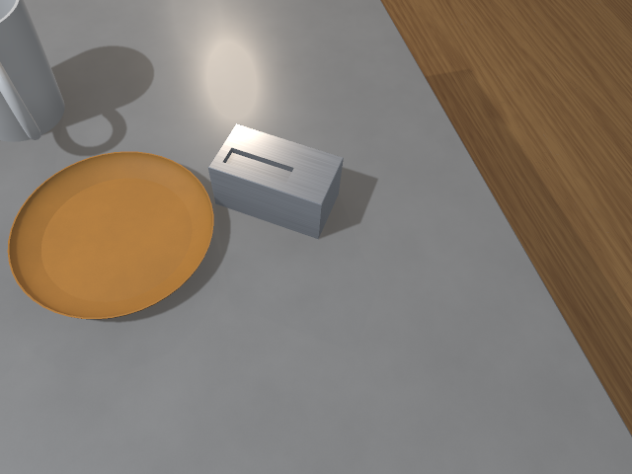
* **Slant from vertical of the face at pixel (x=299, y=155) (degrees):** 90
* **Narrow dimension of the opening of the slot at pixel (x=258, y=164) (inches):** 0.6
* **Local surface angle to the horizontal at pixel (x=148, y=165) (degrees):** 33
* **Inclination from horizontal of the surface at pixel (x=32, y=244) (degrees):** 25
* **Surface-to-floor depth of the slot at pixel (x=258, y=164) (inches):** 0.2
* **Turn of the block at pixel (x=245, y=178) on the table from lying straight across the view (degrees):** 21
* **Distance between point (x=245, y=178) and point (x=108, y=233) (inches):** 4.7
